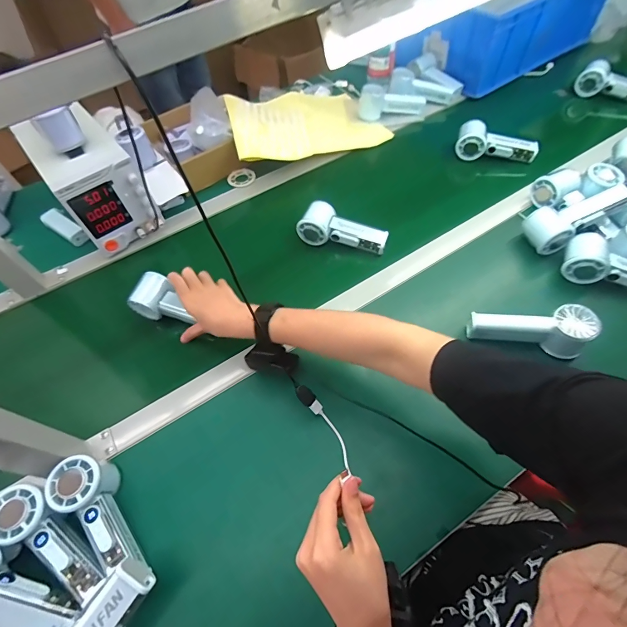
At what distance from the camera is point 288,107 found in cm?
84.9

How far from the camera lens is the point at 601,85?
872 mm

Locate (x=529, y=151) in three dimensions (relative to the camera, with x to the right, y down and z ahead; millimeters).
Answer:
(442, -331, 730)

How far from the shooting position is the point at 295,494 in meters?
0.446

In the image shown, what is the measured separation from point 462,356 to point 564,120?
3.614 feet

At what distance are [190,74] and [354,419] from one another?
1.784 meters

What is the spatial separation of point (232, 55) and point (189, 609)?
2.481m

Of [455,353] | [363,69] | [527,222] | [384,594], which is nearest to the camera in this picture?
[384,594]

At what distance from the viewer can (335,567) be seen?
271mm

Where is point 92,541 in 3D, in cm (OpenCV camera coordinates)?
(-23.6, 24.4, 38.0)

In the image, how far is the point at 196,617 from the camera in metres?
0.386

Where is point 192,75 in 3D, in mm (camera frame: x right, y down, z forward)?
(-549, -1081, 1619)

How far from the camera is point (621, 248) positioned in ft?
1.783

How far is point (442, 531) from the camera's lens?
405 mm

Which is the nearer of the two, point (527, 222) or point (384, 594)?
point (384, 594)

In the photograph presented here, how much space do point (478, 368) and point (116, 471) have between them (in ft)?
1.452

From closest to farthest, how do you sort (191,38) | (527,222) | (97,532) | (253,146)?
(191,38) < (97,532) < (527,222) < (253,146)

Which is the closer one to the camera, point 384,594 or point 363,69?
point 384,594

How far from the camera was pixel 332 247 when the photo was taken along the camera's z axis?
64.4cm

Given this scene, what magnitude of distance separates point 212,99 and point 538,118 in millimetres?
962

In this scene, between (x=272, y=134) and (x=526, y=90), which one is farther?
(x=526, y=90)

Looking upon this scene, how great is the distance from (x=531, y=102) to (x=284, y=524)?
4.209 feet

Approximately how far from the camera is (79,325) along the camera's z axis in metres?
0.769
